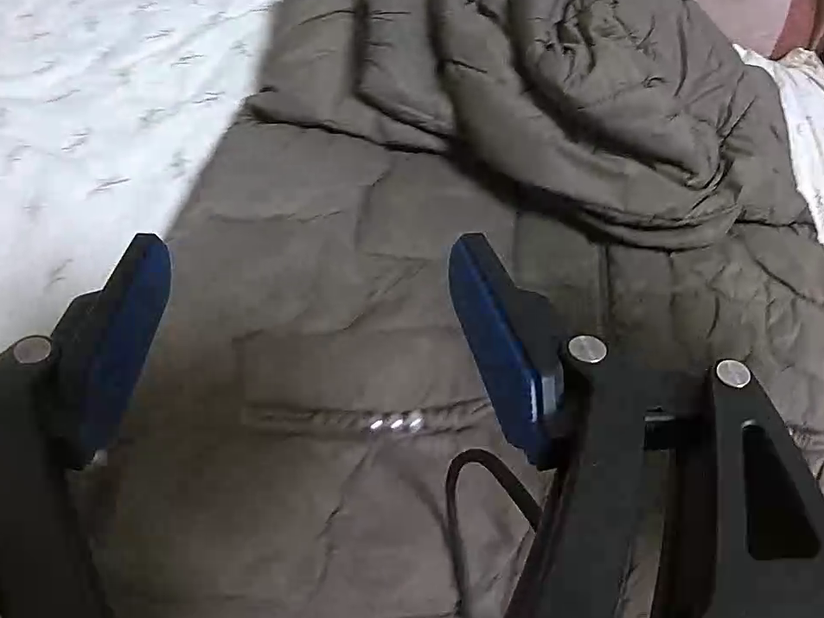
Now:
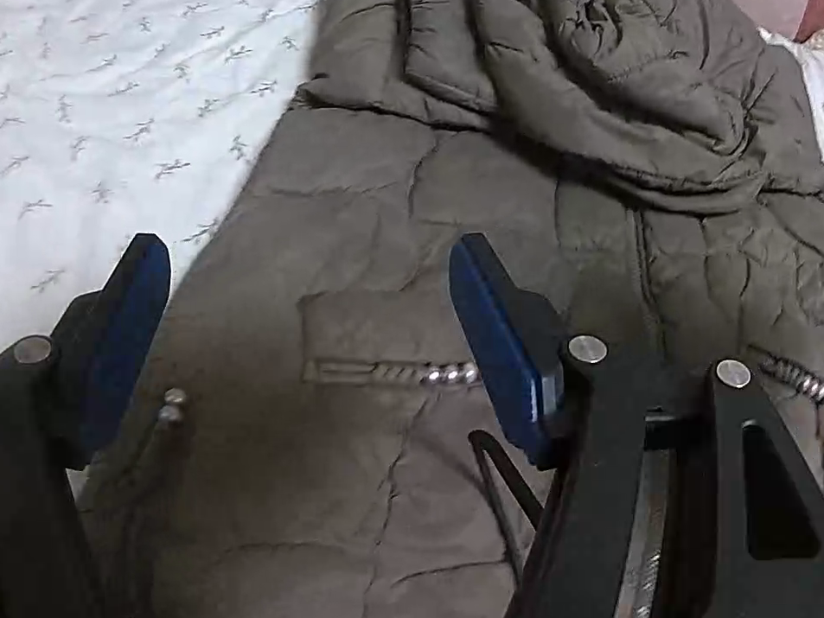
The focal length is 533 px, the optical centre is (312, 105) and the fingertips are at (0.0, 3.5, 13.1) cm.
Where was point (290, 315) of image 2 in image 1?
[225, 353]
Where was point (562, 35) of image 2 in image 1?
[530, 56]
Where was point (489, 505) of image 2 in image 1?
[448, 547]
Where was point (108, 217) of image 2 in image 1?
[40, 236]
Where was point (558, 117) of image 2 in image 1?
[522, 146]
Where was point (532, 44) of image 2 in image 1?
[497, 64]
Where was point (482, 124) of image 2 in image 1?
[441, 146]
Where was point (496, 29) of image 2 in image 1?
[459, 46]
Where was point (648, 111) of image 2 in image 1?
[619, 142]
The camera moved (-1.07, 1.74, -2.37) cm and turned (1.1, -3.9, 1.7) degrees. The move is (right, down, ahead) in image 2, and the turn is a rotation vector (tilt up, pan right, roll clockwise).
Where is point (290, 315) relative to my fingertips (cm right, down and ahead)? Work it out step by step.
In image 1: (225, 353)
Lens distortion: too large to triangulate
Depth by eye: about 25.0 cm
Right of the camera: about -1.1 cm
Down from the camera: about 10.4 cm
From the fingertips = (right, down, depth) - fingertips = (-1.1, 10.4, 25.0) - (0.0, 3.5, 13.1) = (-1.1, 6.9, 11.9) cm
Between the fingers? no
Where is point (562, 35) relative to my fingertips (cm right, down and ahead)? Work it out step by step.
In image 1: (530, 56)
Lens distortion: too large to triangulate
Depth by eye: about 31.6 cm
Right of the camera: about 16.2 cm
Down from the camera: about -4.6 cm
From the fingertips = (right, down, depth) - fingertips = (16.2, -4.6, 31.6) - (0.0, 3.5, 13.1) = (16.2, -8.1, 18.5) cm
Between the fingers? no
